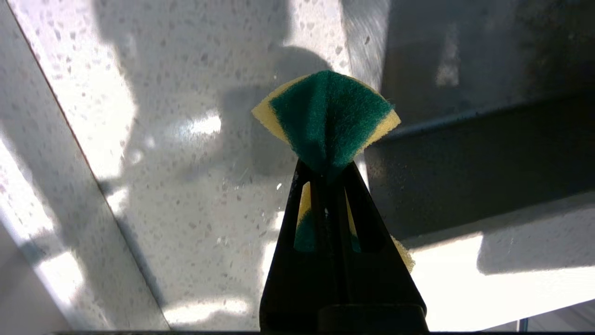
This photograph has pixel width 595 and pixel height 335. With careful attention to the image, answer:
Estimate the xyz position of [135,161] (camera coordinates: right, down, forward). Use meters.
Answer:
(-0.096, -0.006, 0.177)

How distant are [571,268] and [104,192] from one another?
35.1cm

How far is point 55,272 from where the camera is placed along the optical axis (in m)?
0.144

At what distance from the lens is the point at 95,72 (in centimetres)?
16.0

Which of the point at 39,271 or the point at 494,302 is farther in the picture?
the point at 494,302

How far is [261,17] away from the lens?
16.1cm

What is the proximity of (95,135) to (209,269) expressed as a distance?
109 millimetres

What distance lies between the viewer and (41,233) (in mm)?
138

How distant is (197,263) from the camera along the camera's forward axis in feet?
0.667

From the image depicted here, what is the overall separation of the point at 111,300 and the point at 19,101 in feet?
0.355

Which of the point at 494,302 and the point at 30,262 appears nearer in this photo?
the point at 30,262

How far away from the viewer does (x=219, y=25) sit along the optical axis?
0.160 m

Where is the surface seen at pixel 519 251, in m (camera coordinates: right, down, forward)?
(0.171, 0.061, 0.230)

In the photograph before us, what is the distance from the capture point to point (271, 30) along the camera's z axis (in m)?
0.164

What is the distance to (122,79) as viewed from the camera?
0.162m

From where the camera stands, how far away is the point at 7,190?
129mm

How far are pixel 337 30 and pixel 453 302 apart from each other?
0.727ft

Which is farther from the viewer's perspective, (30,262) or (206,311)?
(206,311)

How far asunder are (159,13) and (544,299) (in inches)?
13.81

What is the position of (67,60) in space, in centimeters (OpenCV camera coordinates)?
(-12.0, -5.8, 15.6)

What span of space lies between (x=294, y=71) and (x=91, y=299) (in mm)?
161
